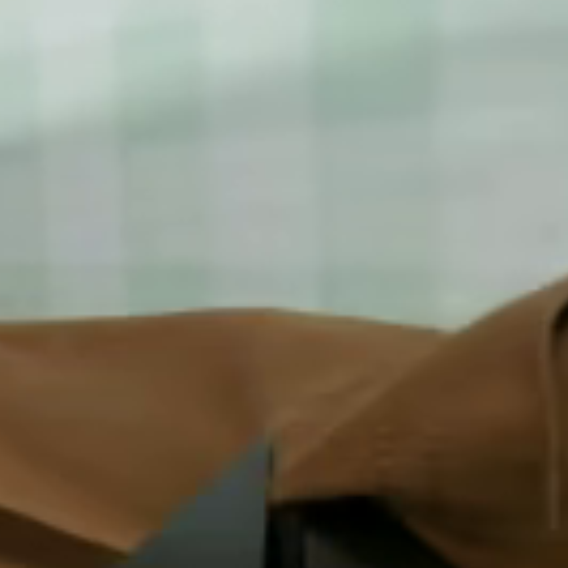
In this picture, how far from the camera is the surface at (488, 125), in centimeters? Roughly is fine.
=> 24 centimeters
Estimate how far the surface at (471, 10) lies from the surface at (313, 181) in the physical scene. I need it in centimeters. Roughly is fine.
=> 6 centimeters
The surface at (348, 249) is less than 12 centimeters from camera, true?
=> nope
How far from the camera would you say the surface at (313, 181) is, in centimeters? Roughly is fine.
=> 28 centimeters
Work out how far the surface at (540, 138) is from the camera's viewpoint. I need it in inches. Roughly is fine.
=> 9 inches
